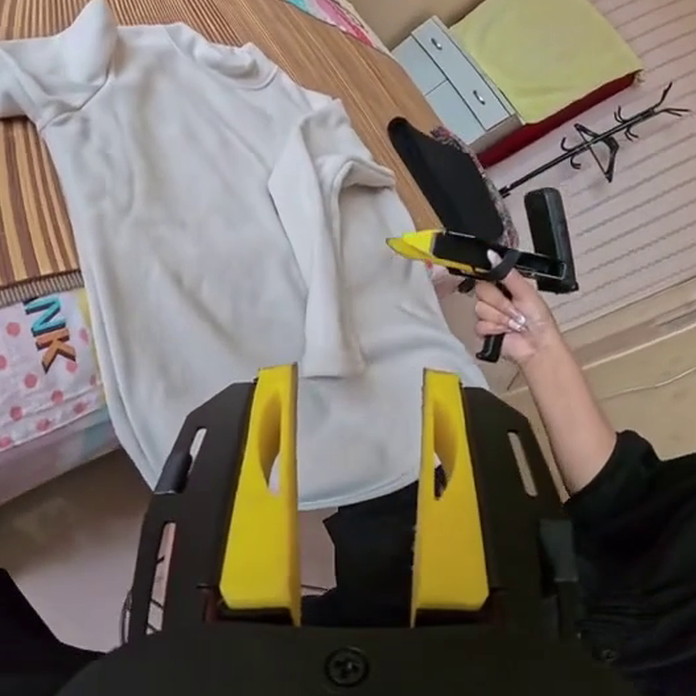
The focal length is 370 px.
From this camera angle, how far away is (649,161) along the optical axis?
5.909 ft

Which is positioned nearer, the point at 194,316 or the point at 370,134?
the point at 194,316

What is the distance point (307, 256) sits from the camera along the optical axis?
397mm

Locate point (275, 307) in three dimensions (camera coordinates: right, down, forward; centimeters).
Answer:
(-6.9, -3.9, 35.0)

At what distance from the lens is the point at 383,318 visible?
468 mm

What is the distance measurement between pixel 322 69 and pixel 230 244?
67.7 centimetres

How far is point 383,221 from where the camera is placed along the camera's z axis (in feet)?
1.79

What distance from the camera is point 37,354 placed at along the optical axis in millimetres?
192

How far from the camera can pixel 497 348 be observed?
1.296 feet

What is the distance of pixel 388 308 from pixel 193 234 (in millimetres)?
269

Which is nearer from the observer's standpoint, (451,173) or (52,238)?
(52,238)

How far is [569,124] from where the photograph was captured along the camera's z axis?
1.96 metres

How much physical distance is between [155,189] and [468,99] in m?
2.31

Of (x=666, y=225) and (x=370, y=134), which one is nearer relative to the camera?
(x=370, y=134)

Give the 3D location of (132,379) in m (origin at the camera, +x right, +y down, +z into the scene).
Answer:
(-0.156, 0.020, 0.243)

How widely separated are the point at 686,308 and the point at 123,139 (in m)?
2.87

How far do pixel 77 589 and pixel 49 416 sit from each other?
72.2 cm

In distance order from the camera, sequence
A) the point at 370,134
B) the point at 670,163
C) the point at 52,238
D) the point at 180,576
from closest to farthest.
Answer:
1. the point at 180,576
2. the point at 52,238
3. the point at 370,134
4. the point at 670,163

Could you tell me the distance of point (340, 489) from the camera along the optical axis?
1.233 feet

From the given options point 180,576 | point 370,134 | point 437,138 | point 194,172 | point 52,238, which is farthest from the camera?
point 437,138

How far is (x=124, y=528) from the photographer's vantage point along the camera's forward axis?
0.71m

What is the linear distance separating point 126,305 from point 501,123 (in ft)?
7.78

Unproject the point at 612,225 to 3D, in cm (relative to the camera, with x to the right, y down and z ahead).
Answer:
(177.8, -87.3, 208.0)
